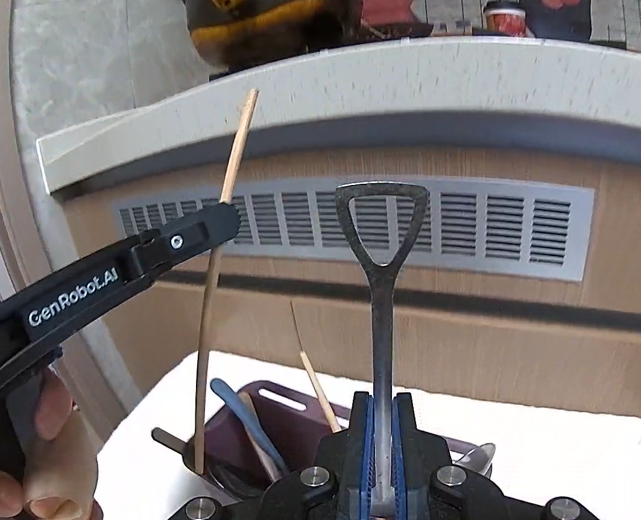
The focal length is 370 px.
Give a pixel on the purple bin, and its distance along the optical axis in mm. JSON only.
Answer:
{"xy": [287, 410], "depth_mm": 245}

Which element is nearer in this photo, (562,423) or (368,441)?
(368,441)

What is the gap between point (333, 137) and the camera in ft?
1.015

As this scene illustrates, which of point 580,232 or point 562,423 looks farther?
point 562,423

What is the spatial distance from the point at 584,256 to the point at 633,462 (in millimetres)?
206

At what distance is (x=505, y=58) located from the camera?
0.199 m

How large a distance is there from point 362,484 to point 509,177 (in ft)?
0.826

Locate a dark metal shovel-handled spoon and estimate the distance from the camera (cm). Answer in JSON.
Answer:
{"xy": [382, 272], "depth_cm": 12.3}

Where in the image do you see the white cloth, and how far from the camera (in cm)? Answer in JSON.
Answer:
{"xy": [565, 458], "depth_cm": 24.6}

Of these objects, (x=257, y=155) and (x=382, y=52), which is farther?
(x=257, y=155)

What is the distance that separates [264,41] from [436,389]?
537 millimetres

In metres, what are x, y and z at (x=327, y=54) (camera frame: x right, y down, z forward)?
(0.000, -0.159, 0.257)

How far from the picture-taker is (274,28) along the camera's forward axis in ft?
1.560

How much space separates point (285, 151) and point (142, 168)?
228 mm

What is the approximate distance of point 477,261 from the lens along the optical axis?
0.956 ft

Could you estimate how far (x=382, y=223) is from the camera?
0.319m

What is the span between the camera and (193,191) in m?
0.410

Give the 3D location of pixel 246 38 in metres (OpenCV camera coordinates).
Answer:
(-0.125, -0.339, 0.489)

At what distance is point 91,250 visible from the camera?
594 mm

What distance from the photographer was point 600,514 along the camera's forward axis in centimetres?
18.2
